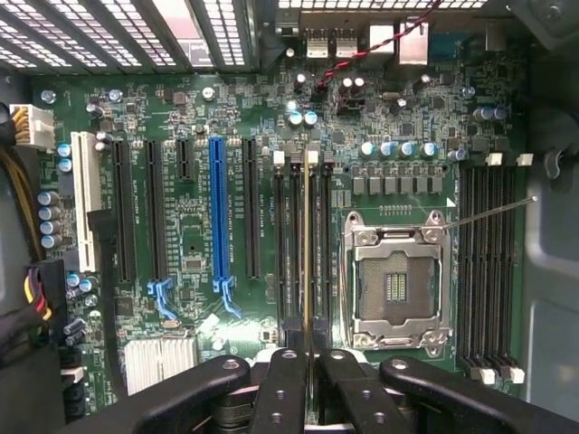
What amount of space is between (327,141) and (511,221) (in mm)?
136

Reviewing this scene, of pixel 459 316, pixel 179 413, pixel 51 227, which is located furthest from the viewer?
pixel 459 316

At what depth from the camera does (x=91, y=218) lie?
208 millimetres

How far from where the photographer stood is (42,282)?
211mm

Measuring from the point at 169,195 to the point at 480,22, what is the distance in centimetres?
21.7

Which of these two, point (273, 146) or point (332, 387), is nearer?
point (332, 387)

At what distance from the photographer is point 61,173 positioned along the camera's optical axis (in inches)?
8.91

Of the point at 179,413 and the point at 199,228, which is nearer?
the point at 179,413

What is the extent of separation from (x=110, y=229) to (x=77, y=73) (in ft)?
0.33

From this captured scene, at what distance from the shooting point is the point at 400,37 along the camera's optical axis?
0.20 meters

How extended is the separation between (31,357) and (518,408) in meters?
0.23

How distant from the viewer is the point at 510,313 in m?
0.24

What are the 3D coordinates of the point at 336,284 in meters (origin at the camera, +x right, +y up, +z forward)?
(0.032, -0.042, 0.241)

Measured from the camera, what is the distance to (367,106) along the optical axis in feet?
0.77

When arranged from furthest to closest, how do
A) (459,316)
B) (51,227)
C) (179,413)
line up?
(459,316) → (51,227) → (179,413)

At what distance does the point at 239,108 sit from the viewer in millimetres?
230

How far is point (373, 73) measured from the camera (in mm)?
233

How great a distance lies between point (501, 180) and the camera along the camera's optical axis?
240mm

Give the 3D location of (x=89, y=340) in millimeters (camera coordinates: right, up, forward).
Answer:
(-134, -80, 238)

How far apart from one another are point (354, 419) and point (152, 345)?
0.19m

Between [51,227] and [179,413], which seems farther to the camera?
[51,227]

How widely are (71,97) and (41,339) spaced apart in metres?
0.15

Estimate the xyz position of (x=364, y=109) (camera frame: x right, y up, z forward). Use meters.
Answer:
(0.050, 0.074, 0.234)
